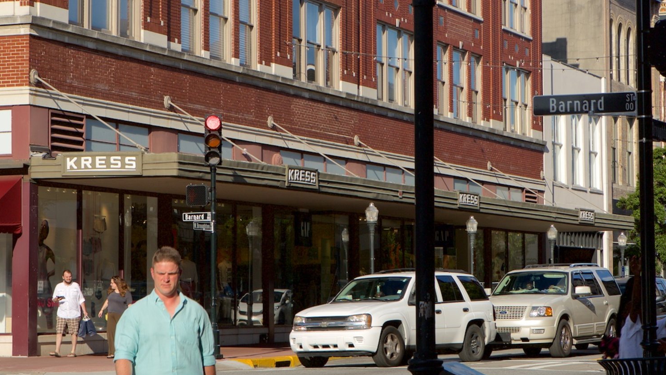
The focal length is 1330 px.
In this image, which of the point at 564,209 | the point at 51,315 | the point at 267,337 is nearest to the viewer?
the point at 51,315

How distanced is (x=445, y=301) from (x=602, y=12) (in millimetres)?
36125

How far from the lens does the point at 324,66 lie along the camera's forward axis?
37264mm

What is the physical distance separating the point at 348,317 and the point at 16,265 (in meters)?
7.61

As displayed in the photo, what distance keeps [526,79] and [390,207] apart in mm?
15030

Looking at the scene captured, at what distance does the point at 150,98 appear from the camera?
30.1 m

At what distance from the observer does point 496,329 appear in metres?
25.7

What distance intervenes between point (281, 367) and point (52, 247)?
5.73 m

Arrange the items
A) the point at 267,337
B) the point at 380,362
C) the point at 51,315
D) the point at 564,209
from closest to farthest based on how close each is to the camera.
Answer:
the point at 380,362
the point at 51,315
the point at 267,337
the point at 564,209

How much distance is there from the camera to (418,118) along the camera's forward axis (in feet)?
24.4

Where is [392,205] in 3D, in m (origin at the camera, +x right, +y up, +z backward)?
(1.60, -0.48, -35.85)

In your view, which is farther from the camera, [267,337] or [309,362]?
[267,337]

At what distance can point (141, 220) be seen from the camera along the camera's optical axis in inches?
1184

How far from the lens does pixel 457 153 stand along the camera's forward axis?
43.8 meters

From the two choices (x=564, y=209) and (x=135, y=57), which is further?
(x=564, y=209)

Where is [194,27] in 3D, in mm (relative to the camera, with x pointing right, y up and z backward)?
(-3350, 3862, -32032)

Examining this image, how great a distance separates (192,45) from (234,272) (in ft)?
18.6

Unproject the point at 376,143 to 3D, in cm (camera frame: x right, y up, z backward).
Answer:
(130, 132, -3970)

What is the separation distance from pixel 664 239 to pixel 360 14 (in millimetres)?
21674

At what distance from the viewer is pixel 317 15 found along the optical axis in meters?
37.3

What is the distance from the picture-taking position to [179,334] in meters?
7.95

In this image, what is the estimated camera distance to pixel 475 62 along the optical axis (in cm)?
4567
